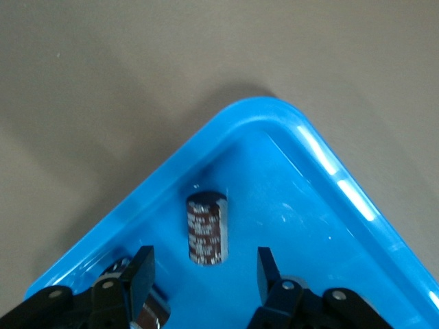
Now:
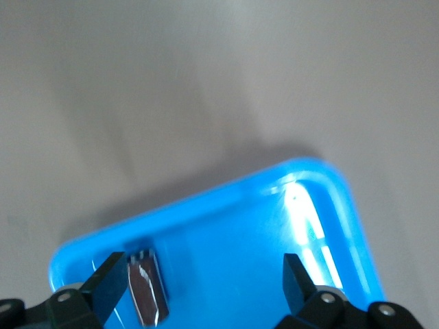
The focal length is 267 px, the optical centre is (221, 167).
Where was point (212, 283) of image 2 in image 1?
[202, 268]
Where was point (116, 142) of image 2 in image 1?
[37, 163]
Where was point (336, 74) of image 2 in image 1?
out of view
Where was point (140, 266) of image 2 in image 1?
hidden
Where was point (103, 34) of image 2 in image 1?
out of view
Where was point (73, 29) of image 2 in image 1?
out of view
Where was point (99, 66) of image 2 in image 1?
out of view
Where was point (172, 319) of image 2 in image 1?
[178, 314]
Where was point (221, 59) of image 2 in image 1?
[99, 21]
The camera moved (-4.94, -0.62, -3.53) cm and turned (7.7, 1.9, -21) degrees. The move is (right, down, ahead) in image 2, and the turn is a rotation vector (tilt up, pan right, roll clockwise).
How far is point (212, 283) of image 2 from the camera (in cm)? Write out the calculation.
Match in image 1: (202, 268)
Lens distortion: small
With the camera's turn undone = (202, 268) rotated by (-7.7, -1.9, 21) degrees = (148, 295)
Parallax in x = 148 - 212 = -64 px
Pixels from centre = 148 - 221 = -73 px
Depth = (focal length * move right - pixels from centre * move ahead) / parallax = (267 * (-4.94) - (-73) * (-3.53)) / (-64) = (-1318.98 - 257.69) / (-64) = -1576.67 / (-64) = 24.6 cm
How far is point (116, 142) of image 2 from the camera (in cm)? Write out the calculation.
Match in image 1: (37, 163)
Lens distortion: small
With the camera's turn undone = (37, 163) rotated by (-7.7, -1.9, 21) degrees = (33, 130)
Parallax in x = 33 - 116 = -83 px
Pixels from centre = 33 - 221 = -188 px
Depth = (focal length * move right - pixels from centre * move ahead) / parallax = (267 * (-4.94) - (-188) * (-3.53)) / (-83) = (-1318.98 - 663.64) / (-83) = -1982.62 / (-83) = 23.9 cm
